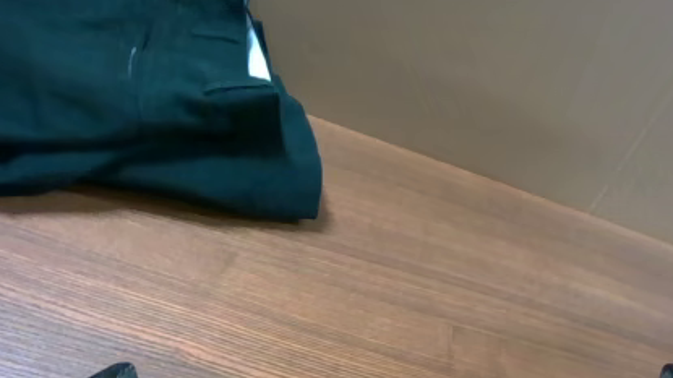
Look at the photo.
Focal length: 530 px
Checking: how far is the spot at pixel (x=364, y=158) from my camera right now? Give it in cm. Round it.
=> 58 centimeters.
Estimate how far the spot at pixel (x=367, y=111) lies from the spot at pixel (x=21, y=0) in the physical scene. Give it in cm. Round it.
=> 33 centimeters.
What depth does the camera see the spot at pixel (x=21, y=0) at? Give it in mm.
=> 458 millimeters.
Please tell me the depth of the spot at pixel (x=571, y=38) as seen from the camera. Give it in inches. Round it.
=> 21 inches.
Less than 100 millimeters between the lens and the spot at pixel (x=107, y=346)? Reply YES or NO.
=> NO.
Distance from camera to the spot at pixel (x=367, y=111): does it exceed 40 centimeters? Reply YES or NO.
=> YES.
